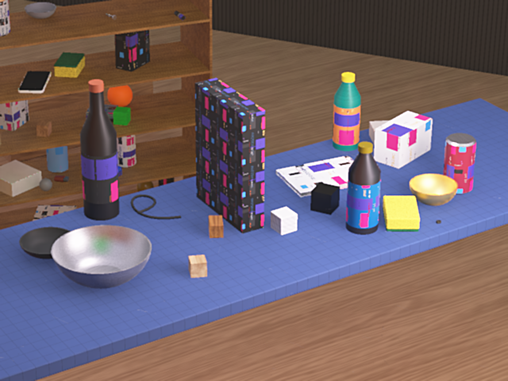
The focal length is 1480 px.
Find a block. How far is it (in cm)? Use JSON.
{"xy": [215, 226], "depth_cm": 305.0}
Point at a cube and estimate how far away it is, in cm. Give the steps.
Location: (198, 266)
Opposite edges: (197, 256), (198, 276)
Size in pixels = √((198 - 197)² + (276 - 256)²) = 20 px
True size ≈ 4.1 cm
Depth = focal length × true size / size in pixels = 1480 × 4.1 / 20 = 303.4 cm
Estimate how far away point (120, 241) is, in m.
2.971
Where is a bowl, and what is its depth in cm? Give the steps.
Location: (101, 255)
Opposite edges: (52, 256), (148, 256)
Size in pixels = 148 - 52 = 96 px
True size ≈ 18.7 cm
Depth = focal length × true size / size in pixels = 1480 × 18.7 / 96 = 288.3 cm
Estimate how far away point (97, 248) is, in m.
2.971
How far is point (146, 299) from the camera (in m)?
2.842
